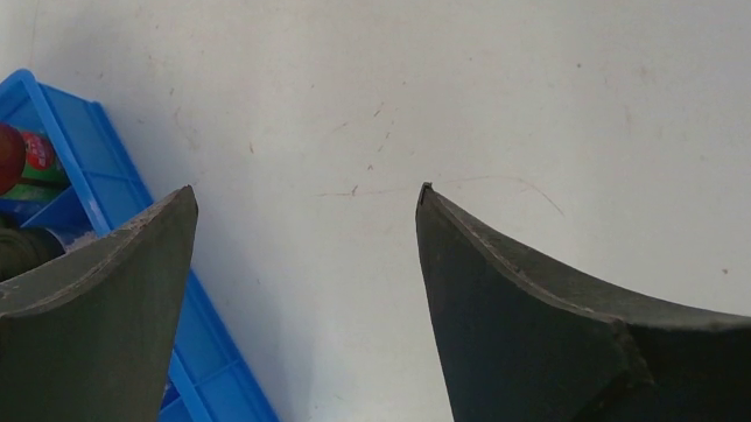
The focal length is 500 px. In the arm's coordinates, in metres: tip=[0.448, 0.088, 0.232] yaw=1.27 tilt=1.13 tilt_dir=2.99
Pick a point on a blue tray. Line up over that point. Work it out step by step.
Blue tray: pixel (213, 396)
Where the gripper would land: (397, 232)
Gap right in the image ≈ -0.109 m
Gap up in the image ≈ -0.102 m
Image right, in the arm's axes = (cos(yaw), sin(yaw)) = (cos(1.27), sin(1.27)) = (0.296, 0.955)
Image up, in the arm's axes = (-sin(yaw), cos(yaw)) = (-0.955, 0.296)
Move = gap right · image right + gap up · image up = -0.109 · (0.296, 0.955) + (-0.102) · (-0.955, 0.296) = (0.065, -0.134) m
New position = tip + move = (0.448, 0.088) + (0.065, -0.134) = (0.513, -0.046) m
Distance to move = √(0.065² + (-0.134)²) = 0.149 m
Lined up before moving (within 0.02 m)? 0.149 ≥ 0.02, so no
